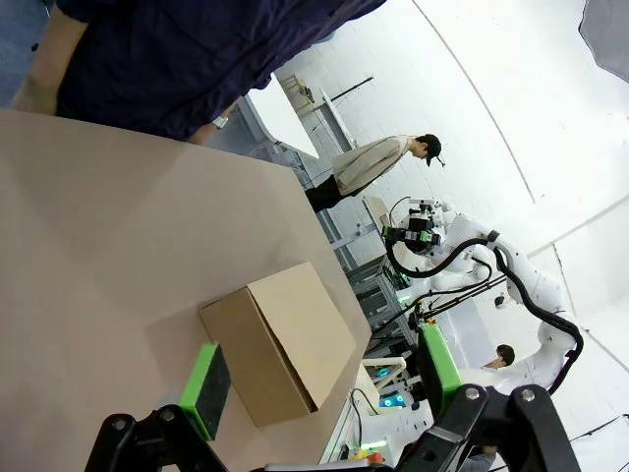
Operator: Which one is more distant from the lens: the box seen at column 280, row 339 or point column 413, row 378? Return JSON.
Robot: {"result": "point column 413, row 378"}
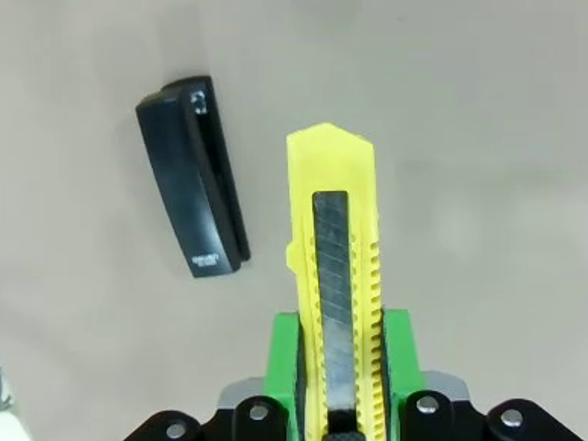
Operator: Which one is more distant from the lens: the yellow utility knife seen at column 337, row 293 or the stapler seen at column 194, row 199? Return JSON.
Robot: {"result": "stapler"}
